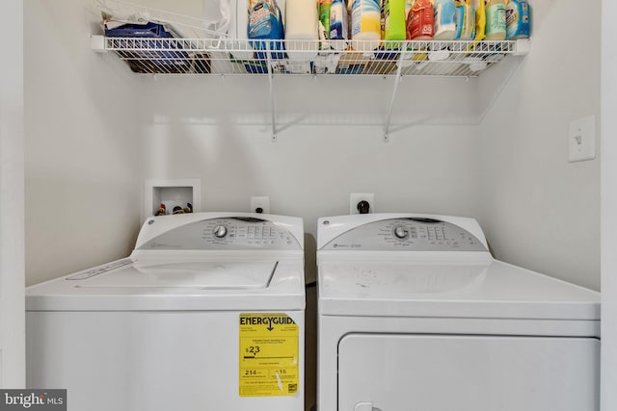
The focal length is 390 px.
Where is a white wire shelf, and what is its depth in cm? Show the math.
Location: (308, 55)
Edge pixels: (93, 47), (524, 51)
Size in the image = sqrt((524 - 93)**2 + (51 - 47)**2) = 431 px
Actual size ~ 146.3 cm
Distance = focal length * actual size / size in the image = 390 * 146.3 / 431 = 132.4 cm
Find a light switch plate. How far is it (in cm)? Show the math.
Location: (582, 140)
Edge pixels: (578, 161), (585, 117)
Size in the image = sqrt((585 - 578)**2 + (161 - 117)**2) = 45 px
Actual size ~ 11.4 cm
Distance = focal length * actual size / size in the image = 390 * 11.4 / 45 = 98.8 cm
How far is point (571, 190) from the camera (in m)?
1.049
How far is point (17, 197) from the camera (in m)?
0.740
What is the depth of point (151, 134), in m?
1.502
